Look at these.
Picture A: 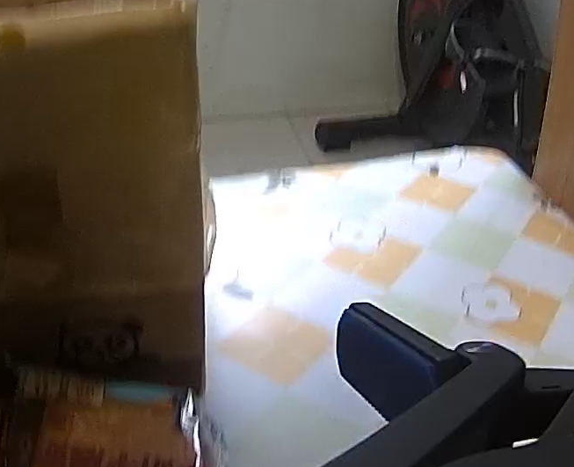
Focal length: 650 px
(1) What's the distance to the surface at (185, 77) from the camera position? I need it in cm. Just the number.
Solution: 24.6
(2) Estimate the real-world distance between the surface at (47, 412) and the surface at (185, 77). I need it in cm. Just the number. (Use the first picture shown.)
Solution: 15.6
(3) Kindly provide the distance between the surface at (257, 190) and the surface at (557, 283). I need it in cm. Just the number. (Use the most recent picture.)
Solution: 25.2
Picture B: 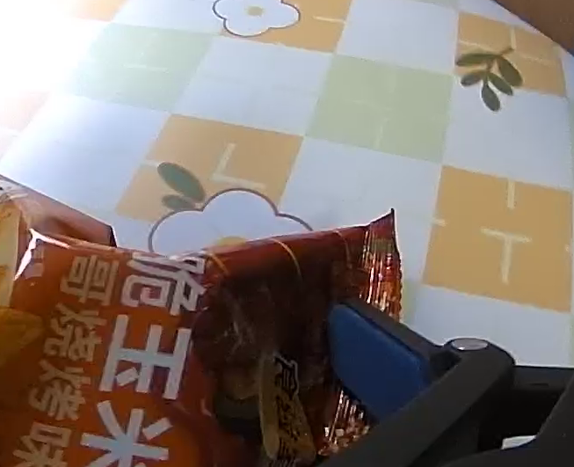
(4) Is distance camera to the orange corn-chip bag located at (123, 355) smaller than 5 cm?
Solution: no
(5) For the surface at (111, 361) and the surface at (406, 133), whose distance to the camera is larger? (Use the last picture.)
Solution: surface at (406, 133)
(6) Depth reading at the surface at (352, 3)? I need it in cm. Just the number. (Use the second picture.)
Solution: 31.6
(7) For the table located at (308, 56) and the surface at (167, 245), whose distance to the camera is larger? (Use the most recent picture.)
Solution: table located at (308, 56)
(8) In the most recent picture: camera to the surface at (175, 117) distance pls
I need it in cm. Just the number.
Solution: 26.0
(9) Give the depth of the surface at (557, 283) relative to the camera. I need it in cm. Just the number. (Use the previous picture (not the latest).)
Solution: 43.9
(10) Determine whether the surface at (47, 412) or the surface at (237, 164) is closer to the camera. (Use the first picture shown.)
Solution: surface at (47, 412)
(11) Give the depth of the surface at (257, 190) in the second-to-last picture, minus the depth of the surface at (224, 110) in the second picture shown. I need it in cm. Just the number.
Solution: 27.7
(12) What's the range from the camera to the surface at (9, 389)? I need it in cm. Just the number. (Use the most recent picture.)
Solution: 11.3
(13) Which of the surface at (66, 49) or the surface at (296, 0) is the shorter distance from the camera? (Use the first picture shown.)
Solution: surface at (66, 49)
